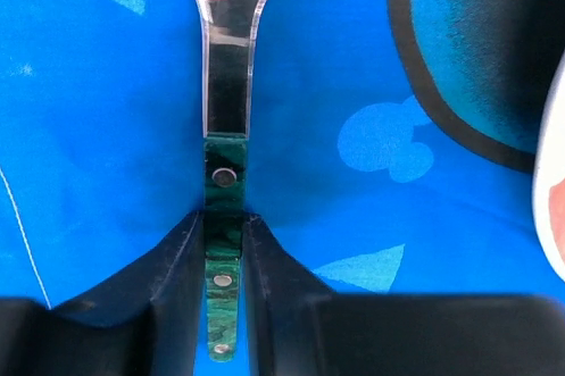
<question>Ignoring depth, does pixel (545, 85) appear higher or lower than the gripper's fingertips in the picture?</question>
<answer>higher</answer>
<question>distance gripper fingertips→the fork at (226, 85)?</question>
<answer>roughly 54 millimetres</answer>
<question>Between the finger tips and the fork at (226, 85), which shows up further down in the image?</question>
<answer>the finger tips</answer>
